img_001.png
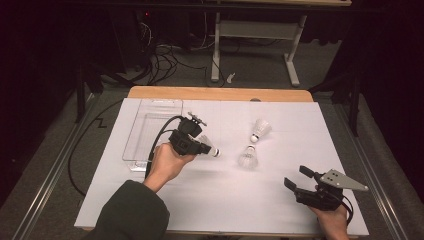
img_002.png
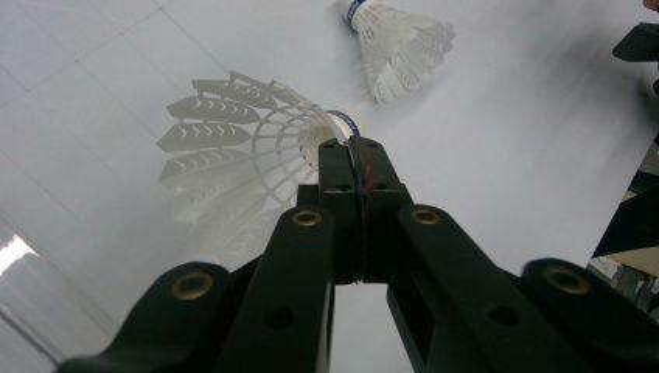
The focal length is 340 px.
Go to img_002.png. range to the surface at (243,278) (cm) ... 7.3
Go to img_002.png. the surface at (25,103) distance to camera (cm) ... 18.3
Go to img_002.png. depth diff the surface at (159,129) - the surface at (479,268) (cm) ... 13.6
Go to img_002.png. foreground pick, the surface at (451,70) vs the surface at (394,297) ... surface at (394,297)
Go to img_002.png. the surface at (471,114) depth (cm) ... 26.3
